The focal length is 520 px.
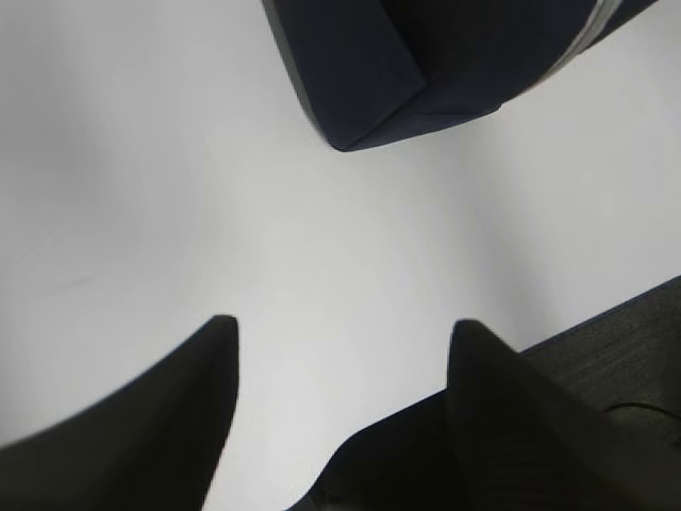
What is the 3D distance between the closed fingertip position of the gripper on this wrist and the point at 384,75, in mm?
204

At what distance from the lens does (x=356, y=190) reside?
1.223 feet

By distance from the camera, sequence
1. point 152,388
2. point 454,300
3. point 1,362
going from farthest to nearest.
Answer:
point 454,300, point 1,362, point 152,388

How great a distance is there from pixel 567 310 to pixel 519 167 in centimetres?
11.8

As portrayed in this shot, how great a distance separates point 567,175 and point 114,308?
13.74 inches

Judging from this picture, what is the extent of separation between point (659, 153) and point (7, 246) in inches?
19.37

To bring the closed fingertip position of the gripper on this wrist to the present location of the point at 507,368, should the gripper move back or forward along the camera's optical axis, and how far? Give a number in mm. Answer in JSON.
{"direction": "back", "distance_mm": 24}

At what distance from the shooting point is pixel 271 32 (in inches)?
14.31

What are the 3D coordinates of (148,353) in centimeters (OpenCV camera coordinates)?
(-11.9, 7.2, 32.5)

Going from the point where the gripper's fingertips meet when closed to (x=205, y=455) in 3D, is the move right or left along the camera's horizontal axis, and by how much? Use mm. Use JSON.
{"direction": "left", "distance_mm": 30}

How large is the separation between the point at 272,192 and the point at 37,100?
0.151 m

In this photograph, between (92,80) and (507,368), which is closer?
(507,368)

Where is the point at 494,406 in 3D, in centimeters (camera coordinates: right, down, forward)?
(3.0, 3.3, 10.2)

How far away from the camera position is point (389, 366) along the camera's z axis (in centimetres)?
36.9

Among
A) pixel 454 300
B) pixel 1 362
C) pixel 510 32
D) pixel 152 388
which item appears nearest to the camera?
pixel 152 388

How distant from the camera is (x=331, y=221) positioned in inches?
14.40

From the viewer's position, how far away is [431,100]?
11.20 inches

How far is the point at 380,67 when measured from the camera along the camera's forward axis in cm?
28.4

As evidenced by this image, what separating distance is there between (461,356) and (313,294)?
0.239 metres

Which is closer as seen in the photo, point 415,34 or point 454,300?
point 415,34

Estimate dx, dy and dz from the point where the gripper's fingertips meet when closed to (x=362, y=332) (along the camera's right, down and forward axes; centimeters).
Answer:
(1.3, 3.5, 24.5)

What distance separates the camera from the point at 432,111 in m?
0.301

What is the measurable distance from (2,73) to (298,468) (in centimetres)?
30.5

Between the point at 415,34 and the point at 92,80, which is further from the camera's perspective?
the point at 92,80

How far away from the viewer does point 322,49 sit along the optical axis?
322 millimetres

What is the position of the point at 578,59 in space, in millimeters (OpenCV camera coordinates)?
(196, -147, 435)

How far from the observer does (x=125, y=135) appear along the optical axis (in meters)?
0.331
